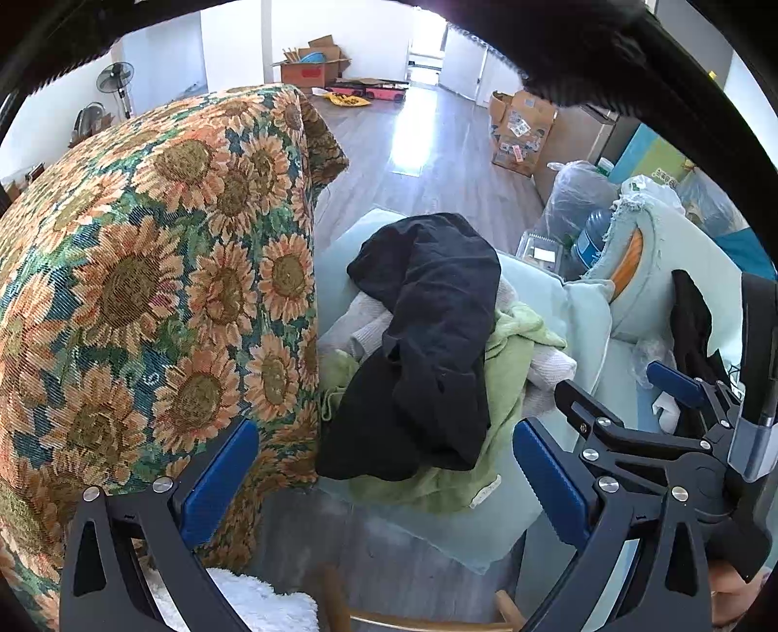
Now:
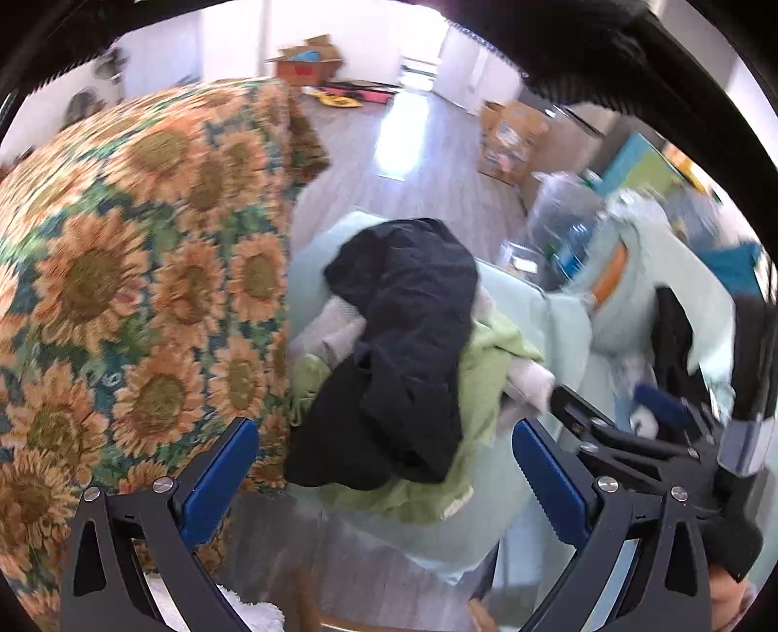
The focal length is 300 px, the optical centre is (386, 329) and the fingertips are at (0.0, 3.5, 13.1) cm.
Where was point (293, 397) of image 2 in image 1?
[324, 392]
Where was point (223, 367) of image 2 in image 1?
[257, 364]
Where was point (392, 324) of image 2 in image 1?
[419, 317]
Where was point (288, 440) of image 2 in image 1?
[319, 434]
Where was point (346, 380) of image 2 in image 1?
[377, 373]
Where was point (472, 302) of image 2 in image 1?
[496, 293]
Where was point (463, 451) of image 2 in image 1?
[491, 439]
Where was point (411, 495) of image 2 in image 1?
[440, 484]
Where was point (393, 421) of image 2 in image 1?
[423, 411]
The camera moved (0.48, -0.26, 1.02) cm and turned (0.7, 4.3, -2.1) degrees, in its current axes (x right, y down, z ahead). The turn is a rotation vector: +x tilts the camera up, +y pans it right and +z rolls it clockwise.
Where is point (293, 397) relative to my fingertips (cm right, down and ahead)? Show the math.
Same point in image 1: (324, 392)
Lens distortion: small
With the camera's turn undone = (324, 392) rotated by (-0.7, -4.3, 2.1) degrees = (298, 394)
Shift in x = 298 − 293 = 5 px, too small to triangulate
Estimated depth ≈ 35.4 cm
Right of the camera ≈ -11.5 cm
Down from the camera ≈ 8.5 cm
From the fingertips = (right, down, depth) − fingertips = (-11.5, 8.5, 35.4) − (0.0, 3.5, 13.1) = (-11.5, 5.0, 22.3) cm
Would the fingertips close on that exact spot? no
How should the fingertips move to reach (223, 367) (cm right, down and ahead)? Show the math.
Same point in image 1: (257, 364)
Lens distortion: too large to triangulate
Estimated depth ≈ 21.1 cm
Right of the camera ≈ -12.9 cm
Down from the camera ≈ 3.1 cm
From the fingertips = (right, down, depth) − fingertips = (-12.9, 3.1, 21.1) − (0.0, 3.5, 13.1) = (-12.9, -0.4, 8.0) cm
Would the fingertips close on that exact spot? no
